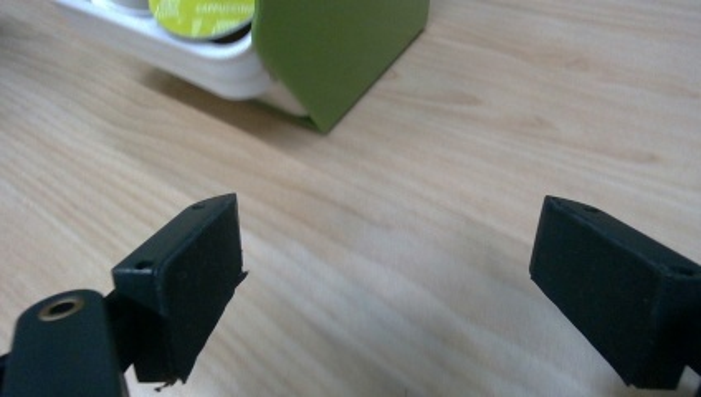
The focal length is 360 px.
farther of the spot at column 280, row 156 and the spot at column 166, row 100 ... the spot at column 166, row 100
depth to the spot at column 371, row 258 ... 14 cm
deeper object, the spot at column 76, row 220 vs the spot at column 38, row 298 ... the spot at column 76, row 220
